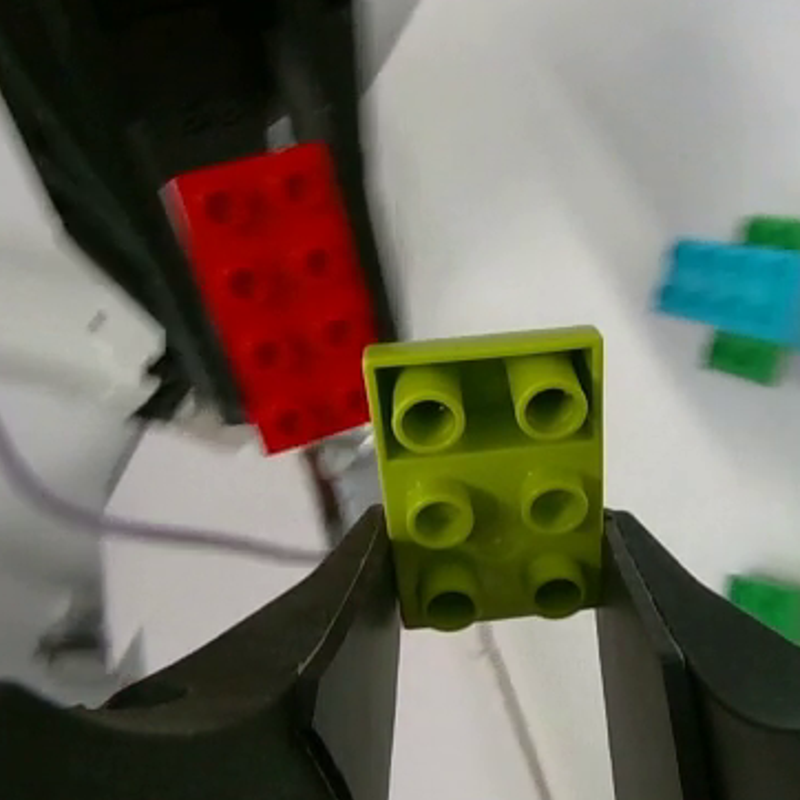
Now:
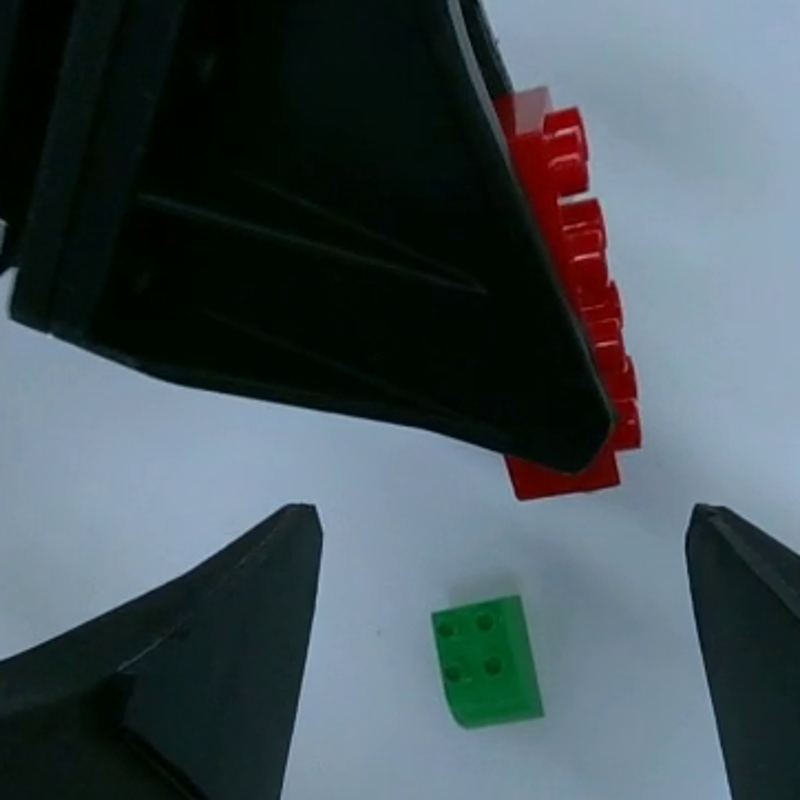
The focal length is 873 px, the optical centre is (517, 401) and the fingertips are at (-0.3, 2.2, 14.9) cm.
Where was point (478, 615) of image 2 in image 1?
[759, 595]
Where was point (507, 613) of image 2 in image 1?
[789, 602]
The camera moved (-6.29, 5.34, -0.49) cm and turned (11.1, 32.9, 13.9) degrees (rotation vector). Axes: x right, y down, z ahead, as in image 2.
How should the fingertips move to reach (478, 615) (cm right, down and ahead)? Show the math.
Same point in image 1: (759, 595)
Lens distortion: small
Without the rotation = (759, 595) rotated by (-11.1, -32.9, -13.9) degrees = (311, 778)
Shift in x = 311 − 478 = -167 px
Pixels from centre = 311 − 517 = -206 px
Depth = (focal length × move right − pixels from centre × move ahead) / shift = (873 × (-6.29) − (-206) × (-0.49)) / (-167) = (-5491.17 − 100.94) / (-167) = -5592.11 / (-167) = 33.5 cm
Right of the camera = (x − centre x) × depth / focal length = (478 − 517) × 33.5 / 873 = -1.5 cm
Down from the camera = (y − centre y) × depth / focal length = (615 − 401) × 33.5 / 873 = 8.2 cm
From the fingertips = (right, down, depth) − fingertips = (-1.5, 8.2, 33.5) − (-0.3, 2.2, 14.9) = (-1.2, 6.0, 18.6) cm
Would the fingertips close on that exact spot? no
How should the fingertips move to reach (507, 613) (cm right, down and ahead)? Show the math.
Same point in image 1: (789, 602)
Lens distortion: small
Without the rotation = (789, 602) rotated by (-11.1, -32.9, -13.9) degrees = (342, 773)
Shift in x = 342 − 507 = -165 px
Pixels from centre = 342 − 517 = -175 px
Depth = (focal length × move right − pixels from centre × move ahead) / shift = (873 × (-6.29) − (-175) × (-0.49)) / (-165) = (-5491.17 − 85.75) / (-165) = -5576.92 / (-165) = 33.8 cm
Right of the camera = (x − centre x) × depth / focal length = (507 − 517) × 33.8 / 873 = -0.4 cm
Down from the camera = (y − centre y) × depth / focal length = (613 − 401) × 33.8 / 873 = 8.2 cm
From the fingertips = (right, down, depth) − fingertips = (-0.4, 8.2, 33.8) − (-0.3, 2.2, 14.9) = (-0.1, 6.0, 18.9) cm
Would the fingertips close on that exact spot? no
